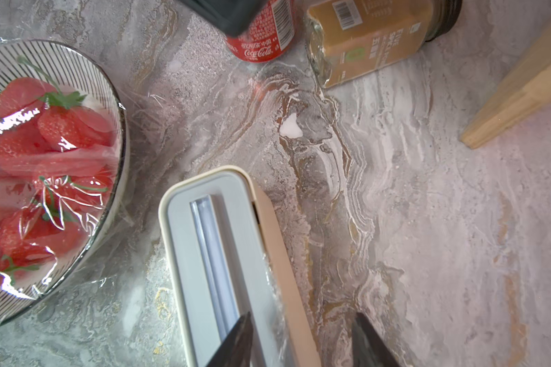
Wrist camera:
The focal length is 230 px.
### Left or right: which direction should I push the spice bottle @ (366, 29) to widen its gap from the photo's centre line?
Right.

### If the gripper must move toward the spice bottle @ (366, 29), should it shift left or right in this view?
Right.

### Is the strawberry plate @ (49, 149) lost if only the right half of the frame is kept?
Yes.

